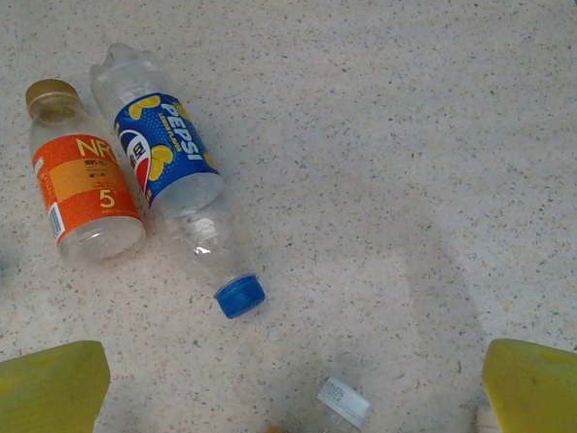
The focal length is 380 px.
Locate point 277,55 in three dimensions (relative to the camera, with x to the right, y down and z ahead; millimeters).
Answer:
(-10, -154, 366)

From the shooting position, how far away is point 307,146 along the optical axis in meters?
0.332

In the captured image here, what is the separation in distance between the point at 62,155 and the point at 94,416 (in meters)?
0.232

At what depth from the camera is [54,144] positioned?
0.893ft

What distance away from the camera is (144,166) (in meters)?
0.268

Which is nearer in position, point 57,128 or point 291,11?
point 57,128

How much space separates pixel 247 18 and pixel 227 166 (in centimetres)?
16.7

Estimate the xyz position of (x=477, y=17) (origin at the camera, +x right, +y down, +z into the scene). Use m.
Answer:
(0.188, -0.198, 0.376)

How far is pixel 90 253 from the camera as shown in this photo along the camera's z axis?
0.269m

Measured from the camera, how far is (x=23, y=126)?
0.347m

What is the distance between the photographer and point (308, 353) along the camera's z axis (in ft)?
0.906

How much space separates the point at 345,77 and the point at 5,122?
1.043ft

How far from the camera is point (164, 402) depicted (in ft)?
0.879

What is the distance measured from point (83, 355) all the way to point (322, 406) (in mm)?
217

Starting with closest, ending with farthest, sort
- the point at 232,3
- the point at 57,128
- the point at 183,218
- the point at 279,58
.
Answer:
the point at 183,218
the point at 57,128
the point at 279,58
the point at 232,3

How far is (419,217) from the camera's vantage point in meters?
0.308

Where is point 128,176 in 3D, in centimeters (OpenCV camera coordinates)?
(-13.8, -3.4, 32.8)

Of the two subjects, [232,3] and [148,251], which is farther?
[232,3]

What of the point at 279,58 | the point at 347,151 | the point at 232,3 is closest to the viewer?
the point at 347,151

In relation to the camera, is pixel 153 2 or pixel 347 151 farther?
pixel 153 2

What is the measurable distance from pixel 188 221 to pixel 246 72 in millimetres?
178

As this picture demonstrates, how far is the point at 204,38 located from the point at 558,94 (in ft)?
1.105

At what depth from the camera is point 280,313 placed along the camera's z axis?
28.6cm
